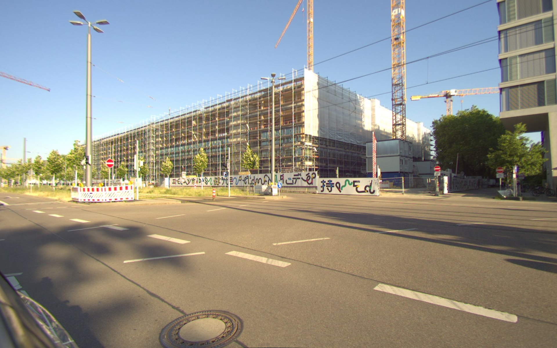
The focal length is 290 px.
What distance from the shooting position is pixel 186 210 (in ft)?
46.5

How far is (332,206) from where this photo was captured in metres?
16.0

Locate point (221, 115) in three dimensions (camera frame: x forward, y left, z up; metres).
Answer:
(77.93, 14.21, 15.07)

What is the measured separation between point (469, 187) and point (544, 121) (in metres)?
25.3

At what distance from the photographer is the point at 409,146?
54.9 metres

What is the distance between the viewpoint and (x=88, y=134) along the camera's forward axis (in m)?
19.9

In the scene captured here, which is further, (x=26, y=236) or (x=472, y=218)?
(x=472, y=218)

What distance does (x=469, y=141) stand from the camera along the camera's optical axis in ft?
257

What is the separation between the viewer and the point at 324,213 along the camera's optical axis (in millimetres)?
12165

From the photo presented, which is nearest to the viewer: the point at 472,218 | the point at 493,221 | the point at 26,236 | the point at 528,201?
the point at 26,236

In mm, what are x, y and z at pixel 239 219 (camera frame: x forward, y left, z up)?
(10472, 1270, -1641)

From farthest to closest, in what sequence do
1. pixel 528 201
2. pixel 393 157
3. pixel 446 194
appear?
pixel 393 157
pixel 446 194
pixel 528 201

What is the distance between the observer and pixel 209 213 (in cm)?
1257

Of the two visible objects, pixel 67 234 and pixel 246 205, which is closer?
pixel 67 234

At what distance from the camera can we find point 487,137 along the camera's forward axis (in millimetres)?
75104

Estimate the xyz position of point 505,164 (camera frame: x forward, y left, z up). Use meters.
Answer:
(28.35, -22.69, 0.78)

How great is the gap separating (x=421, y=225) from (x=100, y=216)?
483 inches

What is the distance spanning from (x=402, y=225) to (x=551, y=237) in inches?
126

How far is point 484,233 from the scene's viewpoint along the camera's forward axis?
7095 mm

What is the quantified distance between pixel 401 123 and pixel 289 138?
77.9 feet

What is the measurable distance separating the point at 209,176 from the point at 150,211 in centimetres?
6188

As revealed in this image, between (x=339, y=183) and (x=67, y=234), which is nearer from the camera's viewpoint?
(x=67, y=234)

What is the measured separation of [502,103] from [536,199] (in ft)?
47.6
